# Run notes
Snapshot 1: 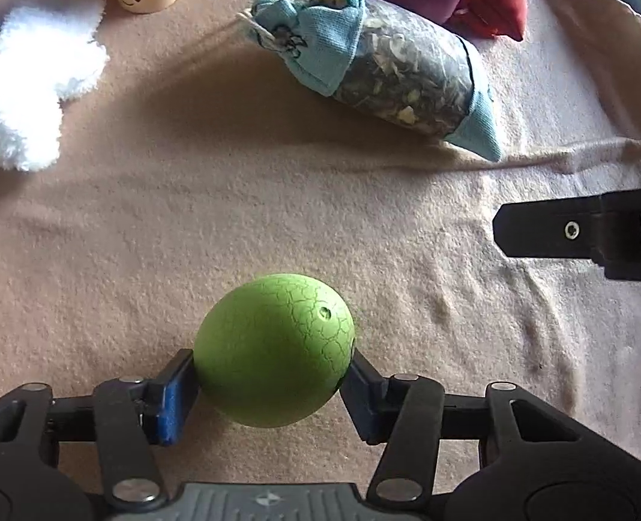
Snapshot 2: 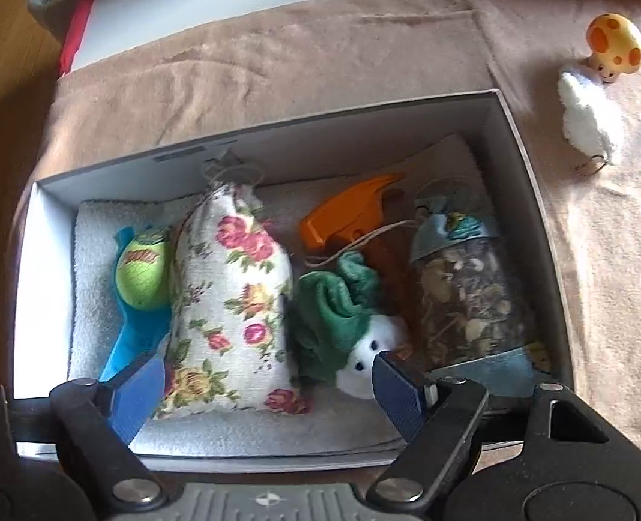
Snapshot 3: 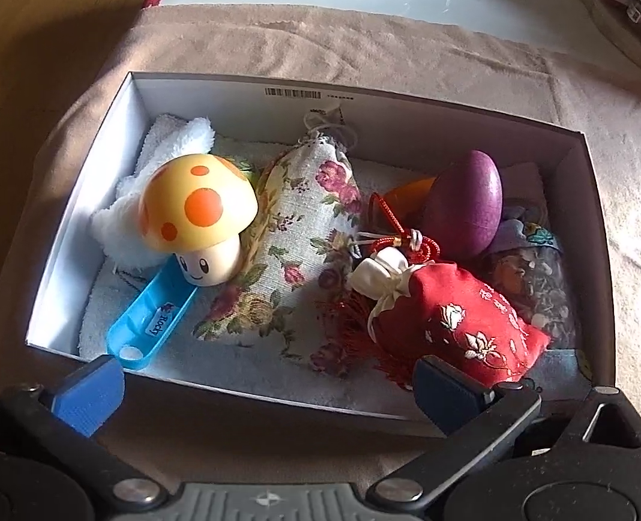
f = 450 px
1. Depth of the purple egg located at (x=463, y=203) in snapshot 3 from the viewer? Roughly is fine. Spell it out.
twenty-five centimetres
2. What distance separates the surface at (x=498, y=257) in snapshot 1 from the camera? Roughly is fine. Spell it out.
twenty-three centimetres
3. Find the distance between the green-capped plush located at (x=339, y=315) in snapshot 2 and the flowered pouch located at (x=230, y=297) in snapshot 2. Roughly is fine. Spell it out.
six centimetres
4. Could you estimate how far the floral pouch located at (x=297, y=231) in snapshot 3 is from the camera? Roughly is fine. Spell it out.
twenty-five centimetres
